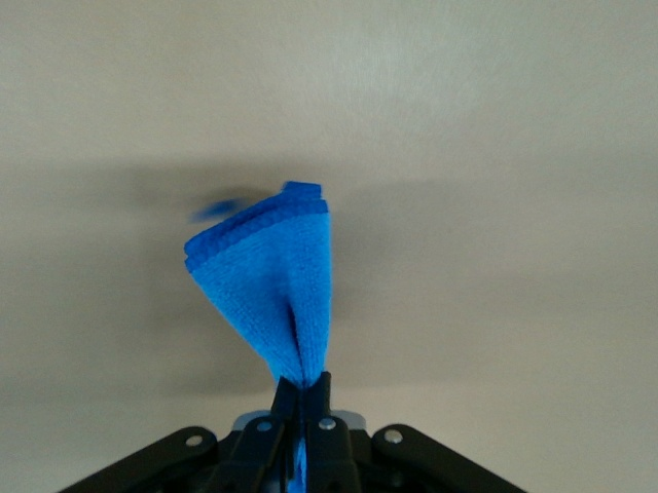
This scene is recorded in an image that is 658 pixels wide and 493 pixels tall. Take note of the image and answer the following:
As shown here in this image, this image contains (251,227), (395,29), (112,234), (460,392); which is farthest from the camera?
(460,392)

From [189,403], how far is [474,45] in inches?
12.03

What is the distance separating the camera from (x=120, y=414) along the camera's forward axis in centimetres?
28.9

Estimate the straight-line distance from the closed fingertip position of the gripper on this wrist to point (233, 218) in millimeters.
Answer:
78

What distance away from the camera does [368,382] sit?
296 mm

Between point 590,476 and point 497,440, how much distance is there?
0.089m

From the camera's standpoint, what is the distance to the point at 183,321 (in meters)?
0.272

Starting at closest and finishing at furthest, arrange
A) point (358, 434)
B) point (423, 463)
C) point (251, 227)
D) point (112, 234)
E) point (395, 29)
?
1. point (423, 463)
2. point (358, 434)
3. point (251, 227)
4. point (395, 29)
5. point (112, 234)

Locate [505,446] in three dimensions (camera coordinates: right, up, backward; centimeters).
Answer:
(14.1, -16.1, -31.9)

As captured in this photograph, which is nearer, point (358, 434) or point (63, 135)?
point (358, 434)

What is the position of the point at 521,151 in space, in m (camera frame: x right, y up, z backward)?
(0.123, 0.062, -0.255)

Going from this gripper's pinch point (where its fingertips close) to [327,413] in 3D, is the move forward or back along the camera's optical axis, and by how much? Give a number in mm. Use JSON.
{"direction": "back", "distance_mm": 38}

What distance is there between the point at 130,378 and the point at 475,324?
251 millimetres

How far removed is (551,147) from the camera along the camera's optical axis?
255 millimetres

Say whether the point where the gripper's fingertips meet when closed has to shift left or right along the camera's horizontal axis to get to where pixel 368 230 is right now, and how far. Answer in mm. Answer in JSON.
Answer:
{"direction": "right", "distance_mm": 35}

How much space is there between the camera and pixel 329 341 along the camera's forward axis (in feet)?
0.938

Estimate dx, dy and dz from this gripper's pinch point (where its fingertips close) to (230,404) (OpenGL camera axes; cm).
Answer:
(-6.3, -5.5, -12.7)

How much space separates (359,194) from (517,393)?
201 millimetres

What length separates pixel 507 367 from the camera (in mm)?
299

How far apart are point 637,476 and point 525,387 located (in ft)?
0.463

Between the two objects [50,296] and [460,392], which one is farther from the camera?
[460,392]

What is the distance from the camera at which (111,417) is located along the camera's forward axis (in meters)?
0.290

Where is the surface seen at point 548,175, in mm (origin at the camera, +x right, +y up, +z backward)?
(143, 48, -260)

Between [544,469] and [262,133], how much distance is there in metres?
0.343

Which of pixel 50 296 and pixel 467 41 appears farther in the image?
pixel 50 296

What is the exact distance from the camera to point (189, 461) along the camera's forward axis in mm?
102

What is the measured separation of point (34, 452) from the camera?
29.0 cm
